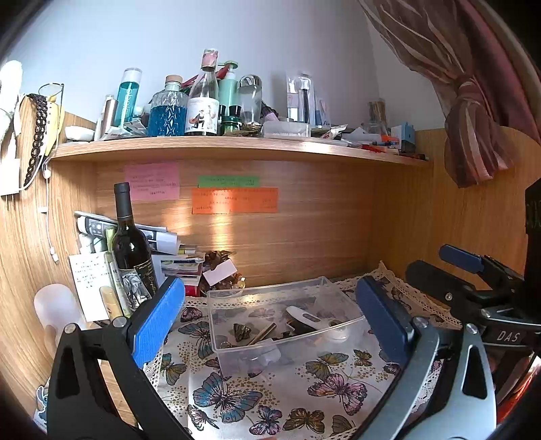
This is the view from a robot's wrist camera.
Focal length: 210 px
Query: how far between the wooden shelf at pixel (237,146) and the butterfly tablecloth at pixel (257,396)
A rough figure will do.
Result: 35 centimetres
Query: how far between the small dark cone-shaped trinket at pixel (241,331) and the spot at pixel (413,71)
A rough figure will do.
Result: 79 centimetres
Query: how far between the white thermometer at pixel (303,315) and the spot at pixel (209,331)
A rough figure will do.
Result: 19 centimetres
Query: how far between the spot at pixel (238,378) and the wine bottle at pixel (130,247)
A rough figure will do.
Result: 26 centimetres
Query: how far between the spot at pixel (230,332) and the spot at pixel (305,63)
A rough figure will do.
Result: 70 centimetres
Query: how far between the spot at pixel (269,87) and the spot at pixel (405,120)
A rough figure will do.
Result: 41 centimetres
